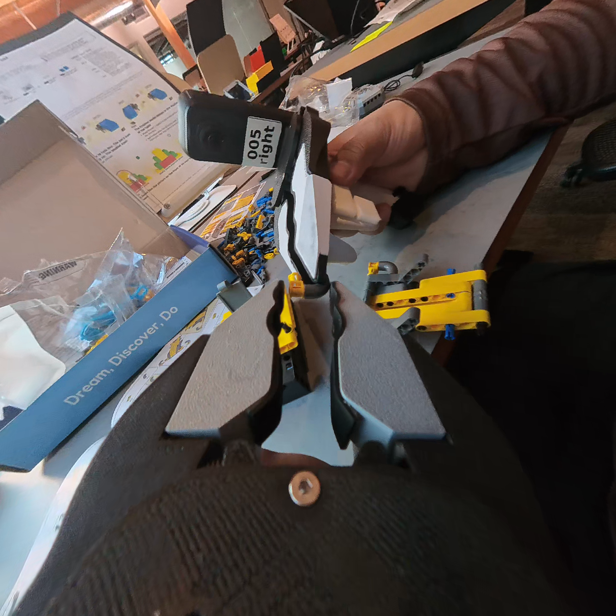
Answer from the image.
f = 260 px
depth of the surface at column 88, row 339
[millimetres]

280 millimetres

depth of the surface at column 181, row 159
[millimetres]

559 millimetres

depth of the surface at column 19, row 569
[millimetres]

212 millimetres

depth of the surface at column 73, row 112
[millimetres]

500 millimetres

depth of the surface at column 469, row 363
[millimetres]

246 millimetres

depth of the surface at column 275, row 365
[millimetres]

81 millimetres

